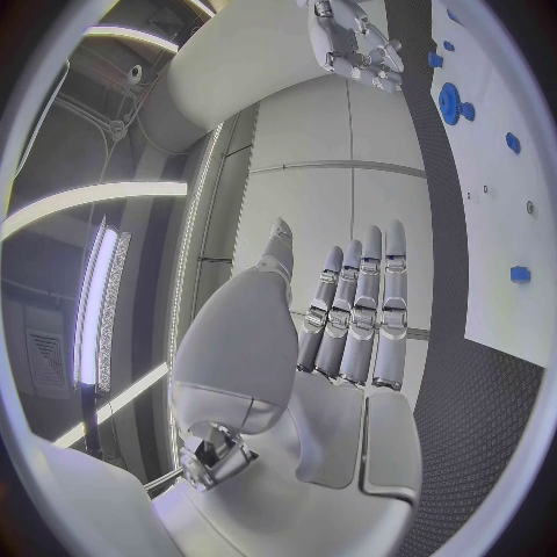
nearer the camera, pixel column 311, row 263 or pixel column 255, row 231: Pixel column 311, row 263
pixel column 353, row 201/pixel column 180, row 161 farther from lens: Pixel column 180, row 161
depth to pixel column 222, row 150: 2.10 metres
